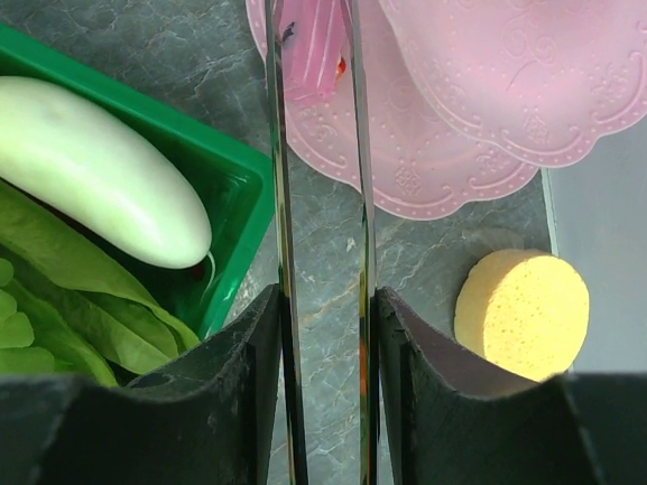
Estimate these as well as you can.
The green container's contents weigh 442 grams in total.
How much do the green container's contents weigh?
The green container's contents weigh 442 grams.

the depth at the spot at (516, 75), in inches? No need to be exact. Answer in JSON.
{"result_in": 9}

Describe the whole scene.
A gripper reaches over a grey marbled surface toward a pink object near two pink scalloped plates. On the left is a green container with a pale, smooth, elongated vegetable and green leafy items. A round yellow spongy object sits on the right.

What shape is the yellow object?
A short, round cylinder

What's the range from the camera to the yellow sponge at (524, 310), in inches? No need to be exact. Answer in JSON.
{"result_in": 13}

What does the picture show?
A gripper above a grey marbled surface with pink scalloped plates, a green container of vegetable-like items and a round yellow spongy object.

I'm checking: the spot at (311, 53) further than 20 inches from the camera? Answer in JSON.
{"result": false}

